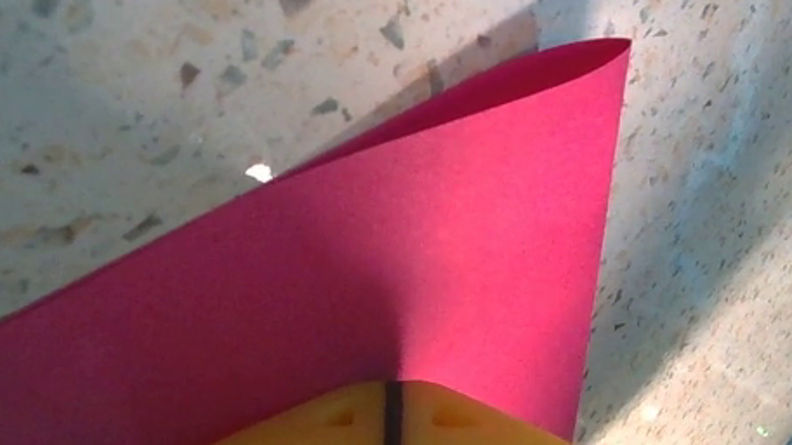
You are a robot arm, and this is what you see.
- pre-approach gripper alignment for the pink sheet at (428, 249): Right 4 millimeters, then up 27 millimeters.
